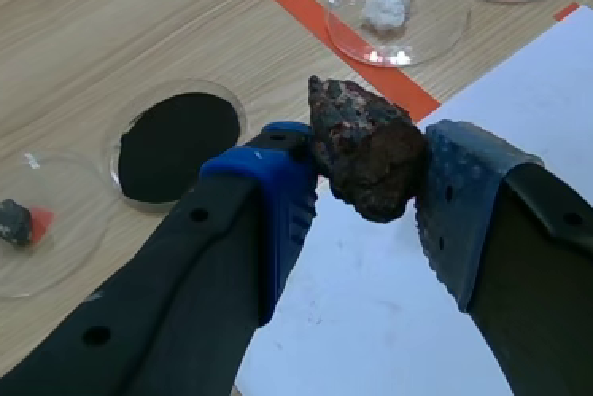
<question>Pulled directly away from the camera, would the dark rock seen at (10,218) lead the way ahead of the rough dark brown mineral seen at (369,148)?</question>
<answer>Yes.</answer>
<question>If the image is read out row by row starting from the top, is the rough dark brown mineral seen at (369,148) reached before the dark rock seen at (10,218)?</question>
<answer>Yes.</answer>
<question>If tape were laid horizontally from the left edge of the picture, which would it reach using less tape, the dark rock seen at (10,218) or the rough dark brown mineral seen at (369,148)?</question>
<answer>The dark rock.</answer>
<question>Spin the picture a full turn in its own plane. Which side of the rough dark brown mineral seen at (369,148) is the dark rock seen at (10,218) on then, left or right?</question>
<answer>Left.</answer>
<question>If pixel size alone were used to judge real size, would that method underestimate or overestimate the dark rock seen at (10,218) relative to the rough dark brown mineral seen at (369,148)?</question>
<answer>Underestimate.</answer>
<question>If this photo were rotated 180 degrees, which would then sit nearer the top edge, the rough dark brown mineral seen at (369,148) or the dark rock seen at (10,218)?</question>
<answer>The dark rock.</answer>
